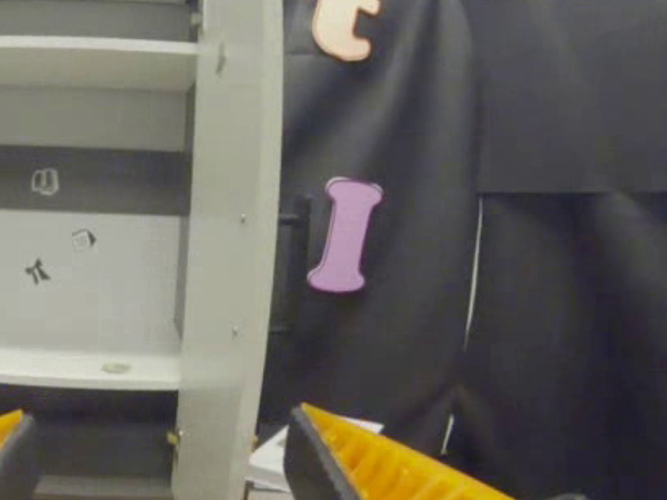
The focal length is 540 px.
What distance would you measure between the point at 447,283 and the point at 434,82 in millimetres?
577

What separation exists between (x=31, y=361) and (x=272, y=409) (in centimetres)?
73.3

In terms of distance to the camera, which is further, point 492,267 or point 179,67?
point 492,267

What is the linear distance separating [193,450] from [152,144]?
1.870 feet

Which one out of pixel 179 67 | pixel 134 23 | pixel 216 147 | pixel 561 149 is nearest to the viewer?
pixel 216 147

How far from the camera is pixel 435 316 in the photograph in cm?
132.0

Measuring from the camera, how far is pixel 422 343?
4.323ft

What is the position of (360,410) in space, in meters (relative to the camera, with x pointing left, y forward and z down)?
(-0.093, 1.290, 0.460)

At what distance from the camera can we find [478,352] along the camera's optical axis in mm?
1309

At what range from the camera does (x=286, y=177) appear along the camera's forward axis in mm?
1193

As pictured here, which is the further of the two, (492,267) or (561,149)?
(492,267)

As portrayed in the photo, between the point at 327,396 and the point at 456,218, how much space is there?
23.10 inches

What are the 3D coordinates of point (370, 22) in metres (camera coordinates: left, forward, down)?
(-0.137, 1.265, -0.662)

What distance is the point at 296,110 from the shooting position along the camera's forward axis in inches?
47.09

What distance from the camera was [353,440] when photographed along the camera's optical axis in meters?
0.133

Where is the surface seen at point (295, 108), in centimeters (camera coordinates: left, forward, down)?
(7.9, 119.5, -37.4)

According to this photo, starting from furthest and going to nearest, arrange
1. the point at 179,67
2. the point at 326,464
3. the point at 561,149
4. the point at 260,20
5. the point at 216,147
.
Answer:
1. the point at 561,149
2. the point at 179,67
3. the point at 216,147
4. the point at 260,20
5. the point at 326,464

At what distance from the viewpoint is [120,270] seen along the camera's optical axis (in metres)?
0.831

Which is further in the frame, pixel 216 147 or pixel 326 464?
pixel 216 147

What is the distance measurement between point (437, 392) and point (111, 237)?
0.964 meters

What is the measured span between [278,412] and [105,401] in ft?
1.602

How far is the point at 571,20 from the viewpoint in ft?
3.387

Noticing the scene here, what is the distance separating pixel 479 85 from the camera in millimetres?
1301
